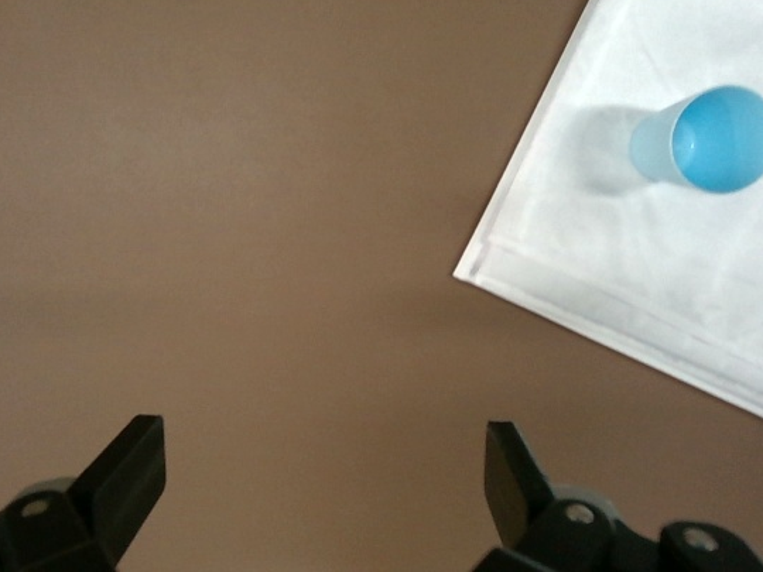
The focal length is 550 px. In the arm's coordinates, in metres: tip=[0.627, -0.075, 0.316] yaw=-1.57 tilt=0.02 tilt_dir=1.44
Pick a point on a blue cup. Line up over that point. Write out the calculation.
Blue cup: at (712, 141)
Spot straight below the gripper: (357, 279)
Offset right in the image ≈ 0.287 m
Offset up in the image ≈ 0.112 m
Image right, in the arm's axes = (cos(yaw), sin(yaw)) = (cos(-1.57), sin(-1.57)) = (0.001, -1.000)
Image up, in the arm's axes = (-sin(yaw), cos(yaw)) = (1.000, 0.001)
Move = offset right × image right + offset up × image up = 0.287 × (0.001, -1.000) + 0.112 × (1.000, 0.001) = (0.112, -0.287) m
New position = tip + move = (0.627, -0.075) + (0.112, -0.287) = (0.739, -0.362) m
Length of the move = √(0.112² + (-0.287)²) = 0.308 m
Lined up before the move (within 0.02 m)? 0.308 ≥ 0.02, so no
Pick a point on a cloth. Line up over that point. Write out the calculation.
Cloth: at (687, 278)
Spot straight below the gripper: (357, 279)
Offset right in the image ≈ 0.288 m
Offset up in the image ≈ -0.004 m
Image right, in the arm's axes = (cos(yaw), sin(yaw)) = (cos(-1.57), sin(-1.57)) = (0.001, -1.000)
Image up, in the arm's axes = (-sin(yaw), cos(yaw)) = (1.000, 0.001)
Move = offset right × image right + offset up × image up = 0.288 × (0.001, -1.000) + (-0.004) × (1.000, 0.001) = (-0.004, -0.288) m
New position = tip + move = (0.627, -0.075) + (-0.004, -0.288) = (0.623, -0.363) m
Length of the move = √((-0.004)² + (-0.288)²) = 0.288 m
Lined up before the move (within 0.02 m)? 0.288 ≥ 0.02, so no
